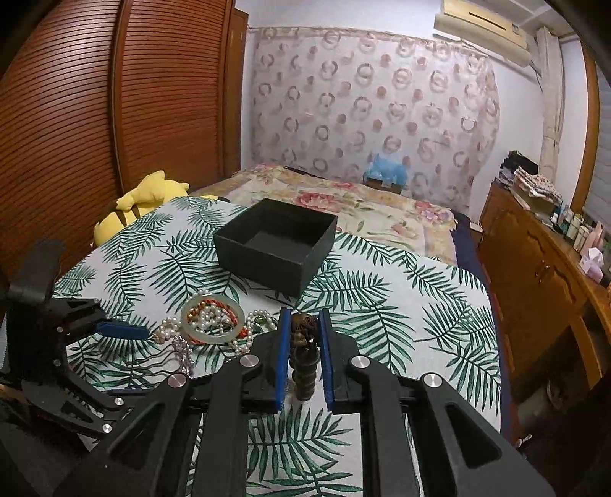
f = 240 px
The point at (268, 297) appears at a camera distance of 29 centimetres.
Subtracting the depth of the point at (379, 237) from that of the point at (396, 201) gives 33 centimetres.
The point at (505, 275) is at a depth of 116 centimetres.
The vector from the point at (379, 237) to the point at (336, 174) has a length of 135 centimetres.
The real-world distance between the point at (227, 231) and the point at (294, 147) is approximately 207 centimetres.
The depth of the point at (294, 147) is 211 centimetres.
